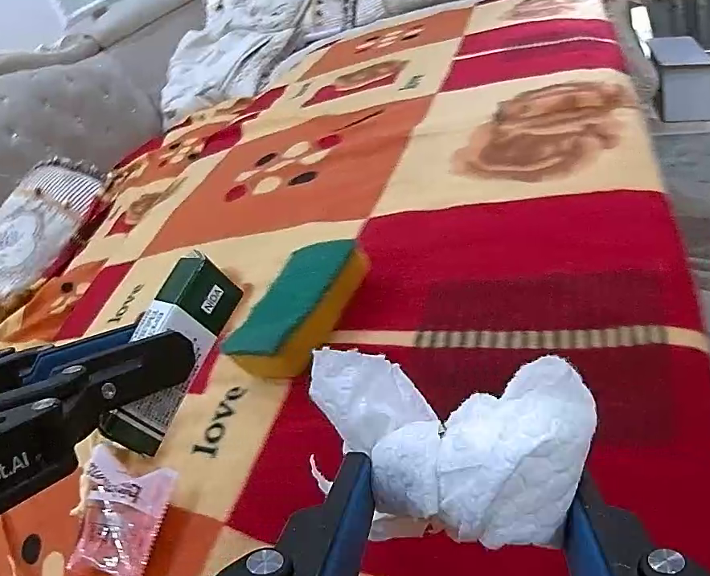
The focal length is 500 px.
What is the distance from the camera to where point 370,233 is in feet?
1.283

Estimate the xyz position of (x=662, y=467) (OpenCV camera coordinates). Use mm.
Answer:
(129, 75, 171)

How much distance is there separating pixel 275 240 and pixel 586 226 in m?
0.270

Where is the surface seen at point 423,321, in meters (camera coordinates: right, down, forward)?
(0.041, 0.020, 0.295)

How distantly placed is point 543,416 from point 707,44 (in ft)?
7.390

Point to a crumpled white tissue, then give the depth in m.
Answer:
[474,455], 0.095 m

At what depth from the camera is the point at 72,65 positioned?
4.705ft

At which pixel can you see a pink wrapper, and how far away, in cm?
[121, 518], 24.8 cm

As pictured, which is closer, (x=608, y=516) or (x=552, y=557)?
(x=608, y=516)

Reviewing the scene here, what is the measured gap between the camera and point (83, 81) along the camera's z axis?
1424 mm

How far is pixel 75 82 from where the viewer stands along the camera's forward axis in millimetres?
1397

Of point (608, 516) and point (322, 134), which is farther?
point (322, 134)

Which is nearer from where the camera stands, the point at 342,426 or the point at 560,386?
the point at 560,386

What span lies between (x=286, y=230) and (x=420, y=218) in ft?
0.454

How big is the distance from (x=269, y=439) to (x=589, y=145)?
1.087 ft

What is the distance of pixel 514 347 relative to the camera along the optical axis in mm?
253

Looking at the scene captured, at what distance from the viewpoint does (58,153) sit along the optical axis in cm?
130.1

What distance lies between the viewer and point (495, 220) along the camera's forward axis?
340 mm

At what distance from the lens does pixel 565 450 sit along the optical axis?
0.087m
